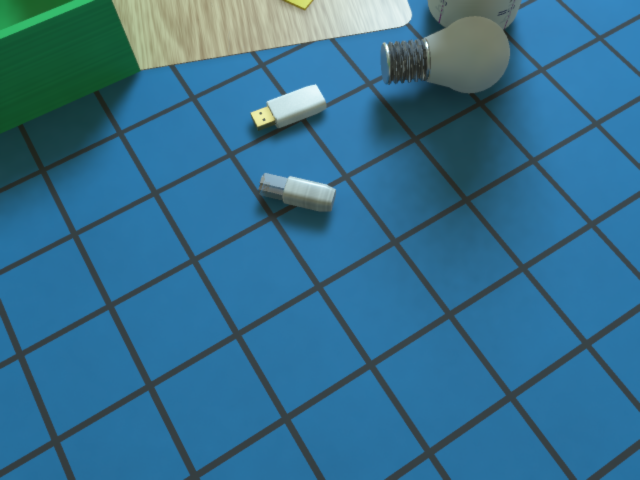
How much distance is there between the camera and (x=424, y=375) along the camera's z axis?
308 mm

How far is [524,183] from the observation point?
35.7 centimetres

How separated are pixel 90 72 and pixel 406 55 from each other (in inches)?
7.70

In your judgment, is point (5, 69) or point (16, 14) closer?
point (5, 69)

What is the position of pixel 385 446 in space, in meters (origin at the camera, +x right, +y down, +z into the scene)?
(0.032, 0.101, 0.294)

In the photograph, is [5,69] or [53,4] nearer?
[5,69]

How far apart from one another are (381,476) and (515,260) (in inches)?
5.43

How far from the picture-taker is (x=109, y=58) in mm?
373

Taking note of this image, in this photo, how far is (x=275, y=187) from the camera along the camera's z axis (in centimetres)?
34.5

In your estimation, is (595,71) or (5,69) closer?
(5,69)

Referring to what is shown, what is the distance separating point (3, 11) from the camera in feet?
1.361

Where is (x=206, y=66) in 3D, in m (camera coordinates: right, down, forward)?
(-0.075, -0.115, 0.397)

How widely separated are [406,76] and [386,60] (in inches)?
0.66

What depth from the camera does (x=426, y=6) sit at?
418 millimetres

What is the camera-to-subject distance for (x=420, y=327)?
319 millimetres

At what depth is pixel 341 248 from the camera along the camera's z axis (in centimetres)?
34.0

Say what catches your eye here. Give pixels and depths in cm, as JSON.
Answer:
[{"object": "plug", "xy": [290, 108], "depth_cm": 37.0}]

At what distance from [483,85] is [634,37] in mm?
129
